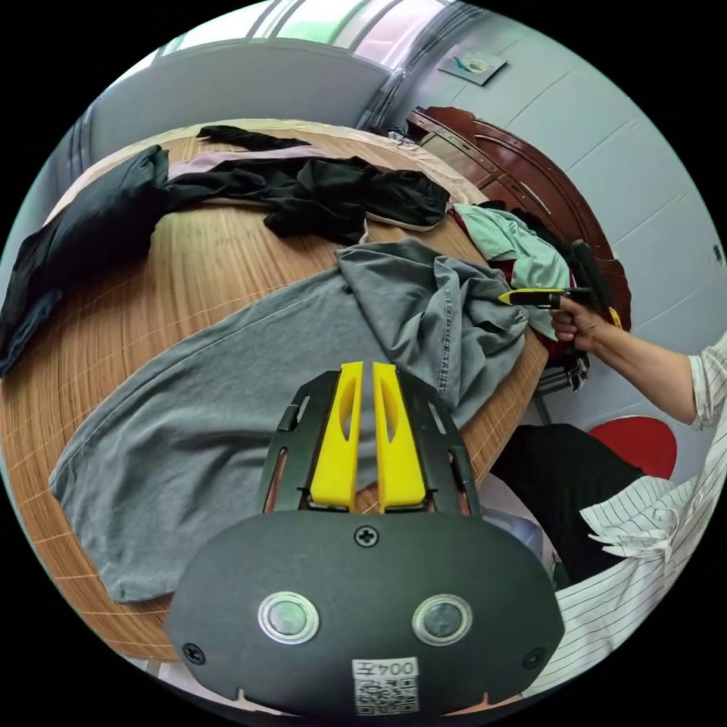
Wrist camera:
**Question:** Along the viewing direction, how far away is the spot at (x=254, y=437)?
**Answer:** It's 223mm away.

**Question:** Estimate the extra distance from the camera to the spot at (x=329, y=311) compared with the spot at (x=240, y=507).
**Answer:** Just about 130mm.

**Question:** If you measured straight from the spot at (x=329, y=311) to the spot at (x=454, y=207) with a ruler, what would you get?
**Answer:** Estimated: 868mm.

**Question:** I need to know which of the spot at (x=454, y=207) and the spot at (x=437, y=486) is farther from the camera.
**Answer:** The spot at (x=454, y=207) is the more distant one.

